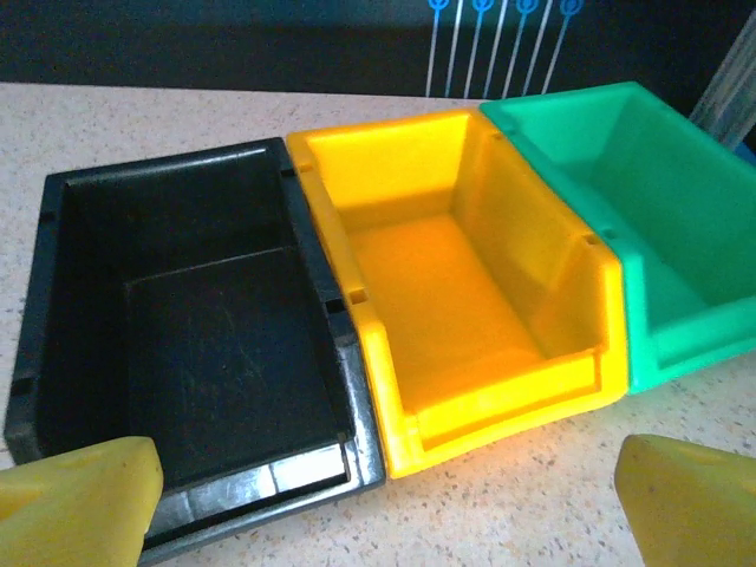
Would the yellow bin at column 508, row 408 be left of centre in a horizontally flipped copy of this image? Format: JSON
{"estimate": "yes"}

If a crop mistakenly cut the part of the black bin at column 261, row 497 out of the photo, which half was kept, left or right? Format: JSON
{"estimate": "right"}

